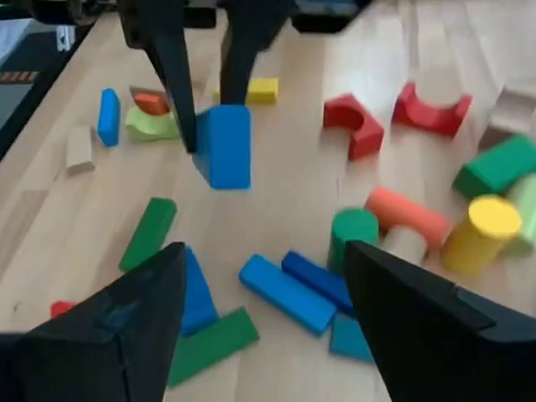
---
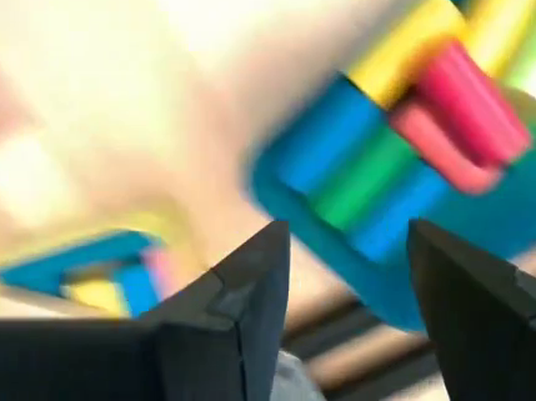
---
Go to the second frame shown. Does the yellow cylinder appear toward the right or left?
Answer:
right
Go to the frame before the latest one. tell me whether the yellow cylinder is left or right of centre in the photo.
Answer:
right
